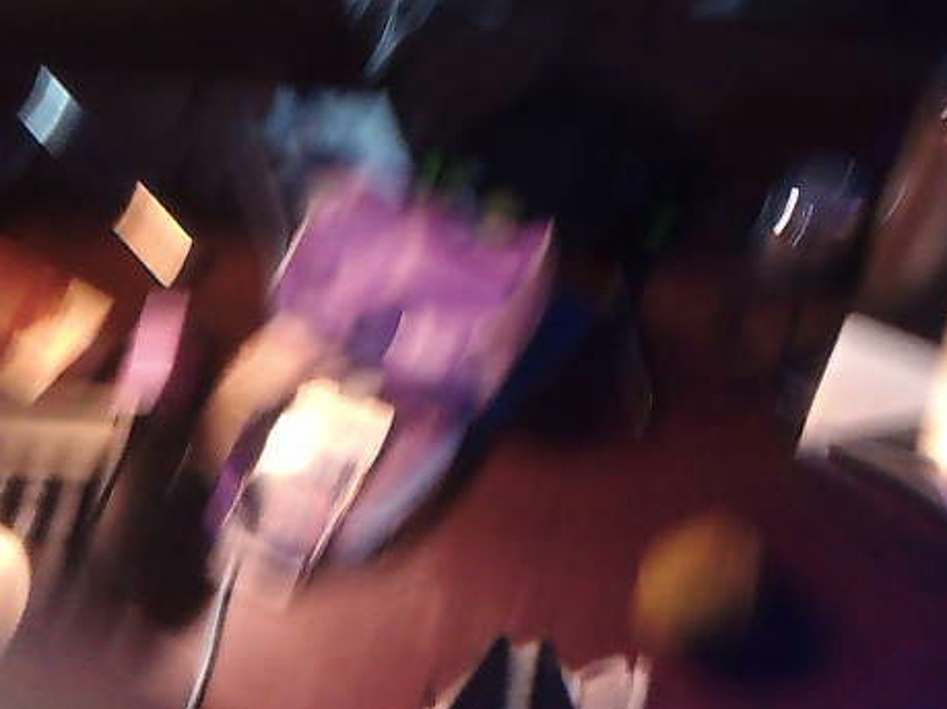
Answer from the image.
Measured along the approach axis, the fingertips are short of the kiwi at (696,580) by 31.0 cm.
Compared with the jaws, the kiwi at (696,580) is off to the right.
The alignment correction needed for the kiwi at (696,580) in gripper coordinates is 5.3 cm right and 31.8 cm down.
